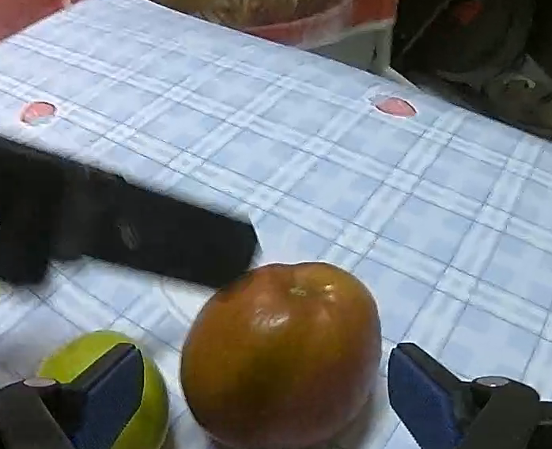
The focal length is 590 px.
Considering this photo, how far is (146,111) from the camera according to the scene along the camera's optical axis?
348mm

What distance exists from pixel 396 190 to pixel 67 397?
21.9 centimetres

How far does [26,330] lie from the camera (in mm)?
230

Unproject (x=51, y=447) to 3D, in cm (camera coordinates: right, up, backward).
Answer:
(-3.2, -3.2, -7.6)

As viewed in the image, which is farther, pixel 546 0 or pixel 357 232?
pixel 546 0

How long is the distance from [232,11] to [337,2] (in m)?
0.199

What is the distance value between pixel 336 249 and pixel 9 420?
19.5 cm

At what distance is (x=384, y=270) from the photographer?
254mm

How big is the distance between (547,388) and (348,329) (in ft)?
0.322

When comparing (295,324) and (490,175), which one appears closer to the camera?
(295,324)

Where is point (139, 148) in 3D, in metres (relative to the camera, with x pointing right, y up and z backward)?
(-0.075, 0.042, -0.321)

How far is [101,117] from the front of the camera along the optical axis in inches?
13.56

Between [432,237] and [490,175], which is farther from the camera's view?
[490,175]

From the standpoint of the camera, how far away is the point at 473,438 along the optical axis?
0.083m

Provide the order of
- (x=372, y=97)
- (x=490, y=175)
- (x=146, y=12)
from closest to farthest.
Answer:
(x=490, y=175) < (x=372, y=97) < (x=146, y=12)

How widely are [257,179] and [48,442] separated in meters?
0.230

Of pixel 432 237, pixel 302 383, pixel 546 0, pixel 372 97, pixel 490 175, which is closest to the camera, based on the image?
pixel 302 383

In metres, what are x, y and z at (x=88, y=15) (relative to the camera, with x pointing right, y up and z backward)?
(-0.157, 0.176, -0.463)

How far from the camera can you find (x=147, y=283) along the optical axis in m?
0.248

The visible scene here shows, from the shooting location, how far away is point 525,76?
3.504ft

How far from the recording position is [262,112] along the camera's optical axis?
34.4 centimetres

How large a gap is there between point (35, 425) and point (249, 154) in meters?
0.244

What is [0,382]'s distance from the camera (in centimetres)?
21.2
